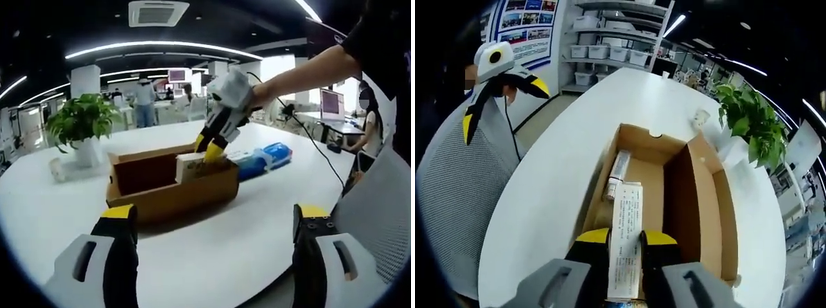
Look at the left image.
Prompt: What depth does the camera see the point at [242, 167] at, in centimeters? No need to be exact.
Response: 42 cm

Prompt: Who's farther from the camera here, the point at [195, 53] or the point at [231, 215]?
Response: the point at [195, 53]

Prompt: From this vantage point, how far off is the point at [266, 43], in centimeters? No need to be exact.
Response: 369 cm

